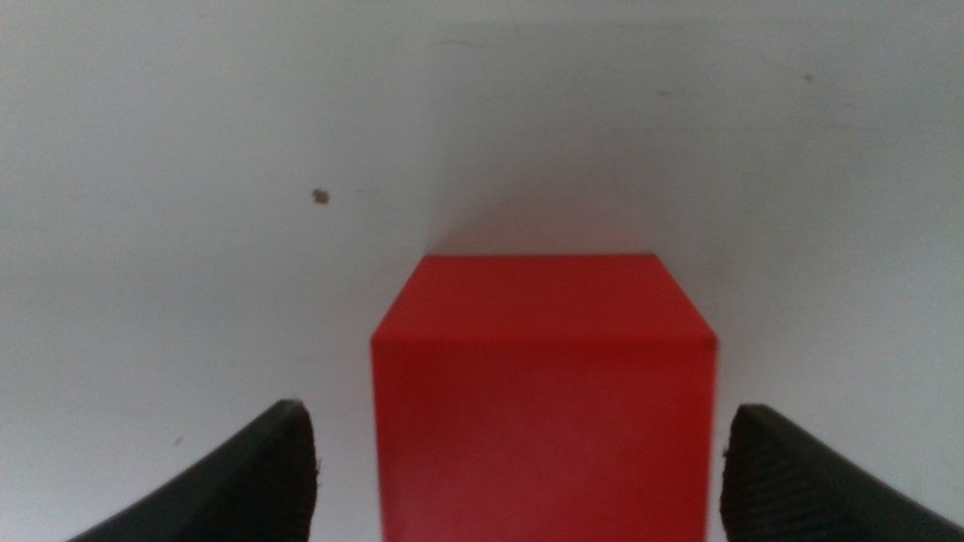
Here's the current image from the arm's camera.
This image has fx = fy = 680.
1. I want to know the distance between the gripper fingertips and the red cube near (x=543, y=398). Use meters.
About 0.024 meters straight-line.
